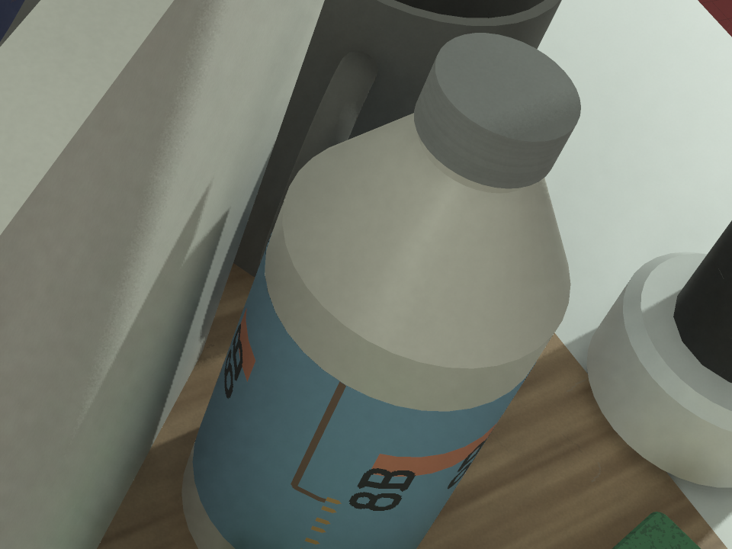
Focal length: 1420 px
- distance camera to the bottle at <391, 315>: 28.3 centimetres
- camera-to-spot at <271, 544> distance: 34.3 centimetres
- the spot at <382, 239> camera depth: 28.1 centimetres
- distance camera to the spot at <585, 329>: 46.1 centimetres
- the spot at <349, 268> range from camera: 28.4 centimetres
- range the spot at <382, 239> to the bottle at <391, 315>: 1.5 centimetres
- depth at the spot at <539, 21>: 37.1 centimetres
